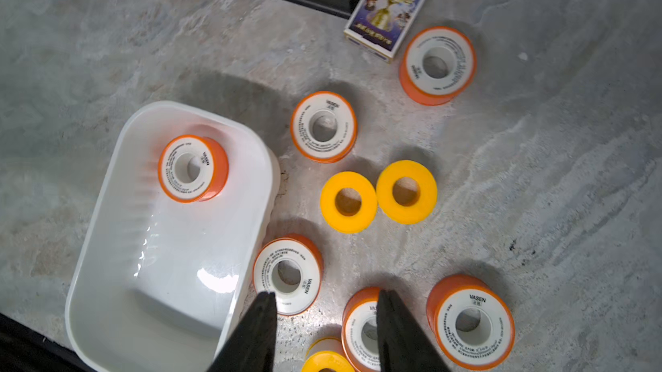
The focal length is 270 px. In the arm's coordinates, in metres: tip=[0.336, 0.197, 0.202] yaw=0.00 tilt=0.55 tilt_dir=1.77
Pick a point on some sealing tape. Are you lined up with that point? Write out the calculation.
Sealing tape: at (477, 348)
Spot straight below the gripper: (343, 219)
Offset right in the image ≈ 0.122 m
Offset up in the image ≈ -0.107 m
Image right, in the arm's axes = (cos(yaw), sin(yaw)) = (cos(0.00), sin(0.00)) = (1.000, 0.000)
Image up, in the arm's axes = (-sin(yaw), cos(yaw)) = (0.000, 1.000)
Move = offset right × image right + offset up × image up = 0.122 × (1.000, 0.000) + (-0.107) × (0.000, 1.000) = (0.122, -0.107) m
Goal = tip + move = (0.336, 0.197) + (0.122, -0.107) = (0.458, 0.090) m
Length of the move = √(0.122² + (-0.107)²) = 0.162 m
Lined up (within 0.02 m)? 0.162 ≥ 0.02, so no
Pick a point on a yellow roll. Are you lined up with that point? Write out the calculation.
Yellow roll: at (407, 215)
Spot straight below the gripper: (343, 219)
Offset right in the image ≈ 0.063 m
Offset up in the image ≈ 0.005 m
Image right, in the arm's axes = (cos(yaw), sin(yaw)) = (cos(0.00), sin(0.00)) = (1.000, 0.000)
Image up, in the arm's axes = (-sin(yaw), cos(yaw)) = (0.000, 1.000)
Move = offset right × image right + offset up × image up = 0.063 × (1.000, 0.000) + 0.005 × (0.000, 1.000) = (0.063, 0.005) m
Goal = tip + move = (0.336, 0.197) + (0.063, 0.005) = (0.399, 0.202) m
Length of the move = √(0.063² + 0.005²) = 0.063 m
Lined up (within 0.02 m)? 0.063 ≥ 0.02, so no
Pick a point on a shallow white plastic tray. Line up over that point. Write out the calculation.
Shallow white plastic tray: at (166, 258)
Spot straight below the gripper: (343, 219)
Offset right in the image ≈ -0.204 m
Offset up in the image ≈ -0.050 m
Image right, in the arm's axes = (cos(yaw), sin(yaw)) = (cos(0.00), sin(0.00)) = (1.000, 0.000)
Image up, in the arm's axes = (-sin(yaw), cos(yaw)) = (0.000, 1.000)
Move = offset right × image right + offset up × image up = -0.204 × (1.000, 0.000) + (-0.050) × (0.000, 1.000) = (-0.204, -0.050) m
Goal = tip + move = (0.336, 0.197) + (-0.204, -0.050) = (0.132, 0.147) m
Length of the move = √((-0.204)² + (-0.050)²) = 0.210 m
Already lined up (within 0.02 m)? 0.210 ≥ 0.02, so no
